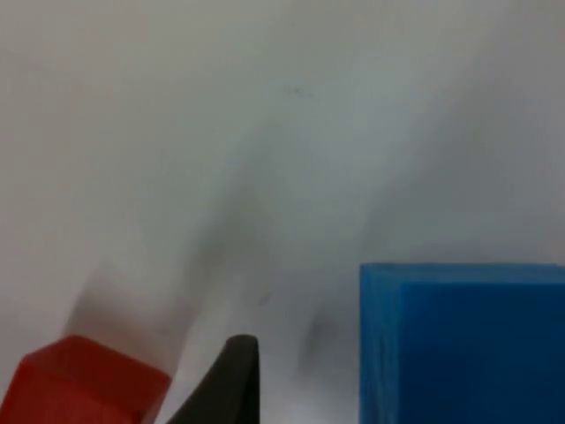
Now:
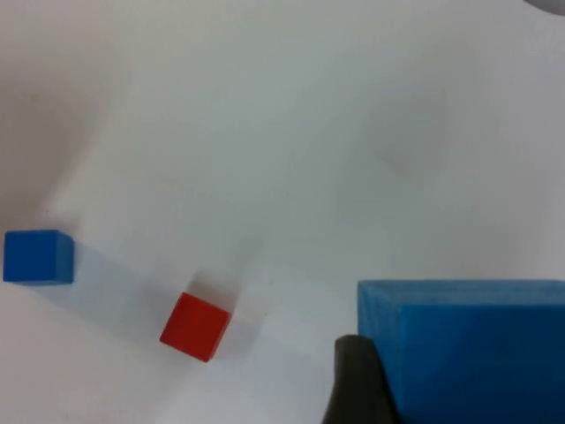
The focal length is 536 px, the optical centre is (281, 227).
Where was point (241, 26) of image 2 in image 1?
out of view
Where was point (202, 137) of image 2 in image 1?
out of view
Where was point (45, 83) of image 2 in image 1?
out of view
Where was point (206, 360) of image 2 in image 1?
out of view
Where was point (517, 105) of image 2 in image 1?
out of view
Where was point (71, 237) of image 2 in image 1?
out of view
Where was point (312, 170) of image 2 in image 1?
[344, 33]
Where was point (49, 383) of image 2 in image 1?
out of view
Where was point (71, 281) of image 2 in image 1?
out of view
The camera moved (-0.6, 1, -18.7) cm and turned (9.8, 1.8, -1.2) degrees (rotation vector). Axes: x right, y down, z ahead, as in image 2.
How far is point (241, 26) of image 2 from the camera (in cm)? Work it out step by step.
Same point in image 1: out of view, so can't triangulate
Estimated depth: about 35.7 cm
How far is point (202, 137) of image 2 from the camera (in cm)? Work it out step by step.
Same point in image 1: out of view, so can't triangulate
Estimated depth: about 34.3 cm
